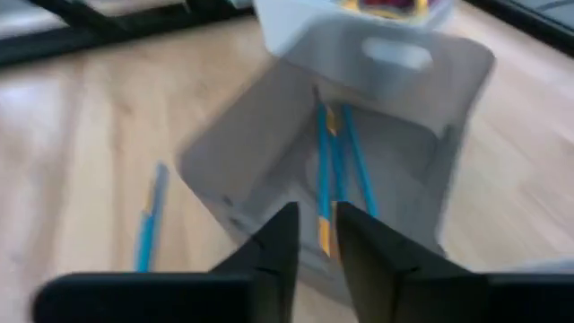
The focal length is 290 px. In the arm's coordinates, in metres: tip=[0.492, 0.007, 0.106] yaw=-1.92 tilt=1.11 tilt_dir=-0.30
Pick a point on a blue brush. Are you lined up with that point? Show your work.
Blue brush: at (322, 170)
Going straight down, the gripper lands at: (319, 301)
Offset right in the picture ≈ 0.010 m
Offset up in the picture ≈ 0.102 m
Picture right, in the arm's axes = (cos(yaw), sin(yaw)) = (cos(-1.92), sin(-1.92)) = (-0.342, -0.940)
Picture up, in the arm's axes = (-sin(yaw), cos(yaw)) = (0.940, -0.342)
Move = offset right × picture right + offset up × picture up = 0.010 × (-0.342, -0.940) + 0.102 × (0.940, -0.342) = (0.092, -0.044) m
Target = tip + move = (0.492, 0.007) + (0.092, -0.044) = (0.584, -0.037) m
Length of the move = √(0.092² + (-0.044)²) = 0.102 m
Lined up (within 0.02 m)? 0.102 ≥ 0.02, so no
